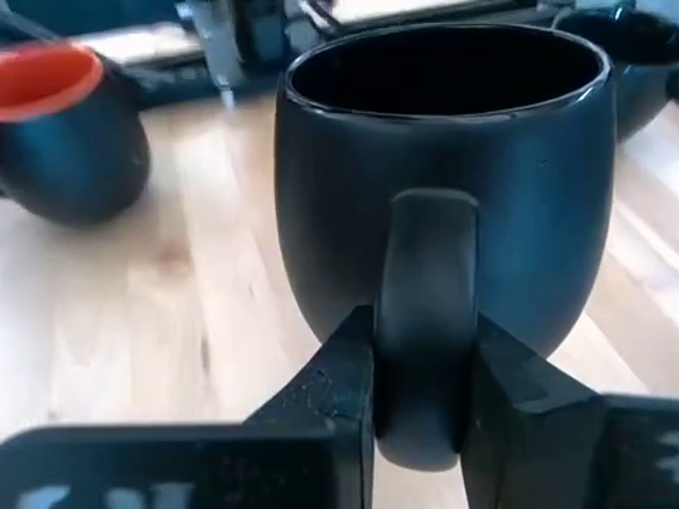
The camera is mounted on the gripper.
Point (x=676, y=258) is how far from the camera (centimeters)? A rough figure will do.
32

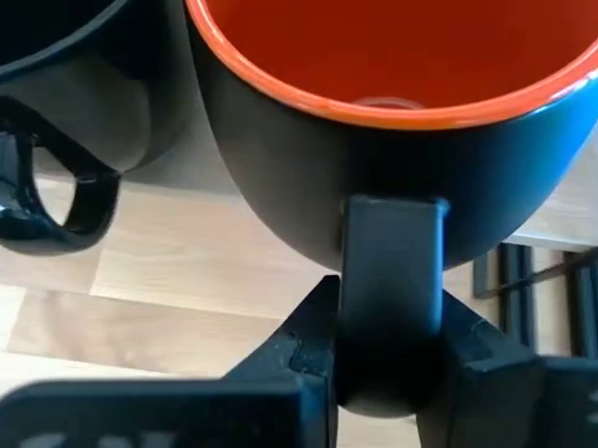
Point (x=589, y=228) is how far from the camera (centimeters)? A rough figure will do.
17

